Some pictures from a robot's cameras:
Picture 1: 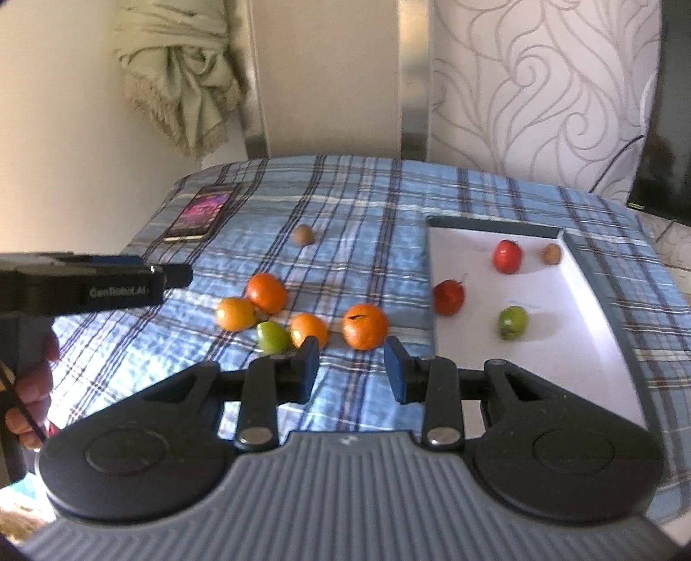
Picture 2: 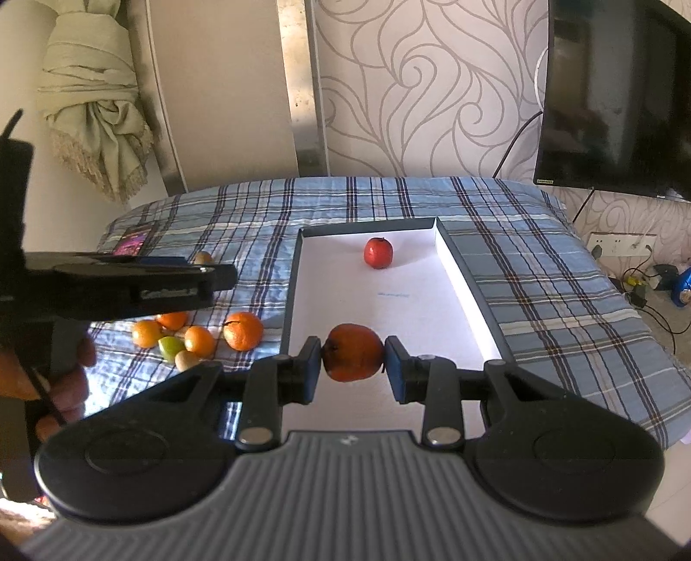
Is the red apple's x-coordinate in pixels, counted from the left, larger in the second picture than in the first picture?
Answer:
no
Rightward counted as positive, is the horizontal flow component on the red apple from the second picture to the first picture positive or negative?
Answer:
positive
